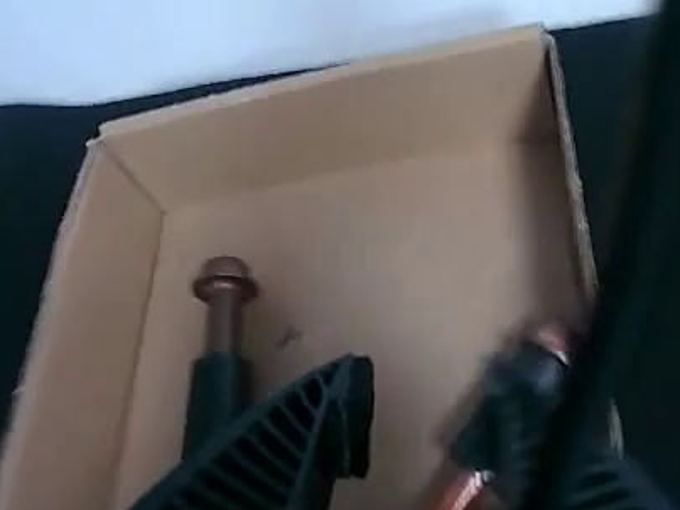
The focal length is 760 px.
**If you measured from the camera, would point (59, 132) or the box seen at (355, 119) be closer?**
It's the box seen at (355, 119).

**What's the distance from my viewpoint to point (321, 303) in inches?**
Its depth is about 9.7 inches.

**Taking depth into account, what's the distance between the box seen at (355, 119) and point (59, 132) in inches?**
It's about 6.0 inches.

**What's the range from the camera to point (32, 146) in inches?**
Around 13.2 inches.

**How far back from the lens is point (280, 419) in inches?**
Approximately 4.5 inches.

**Find the depth of point (5, 85). (in inches)**
Maybe 13.2 inches.

**I'm wondering how far point (32, 146) is from point (321, 303). (in inches)**
About 6.4 inches.

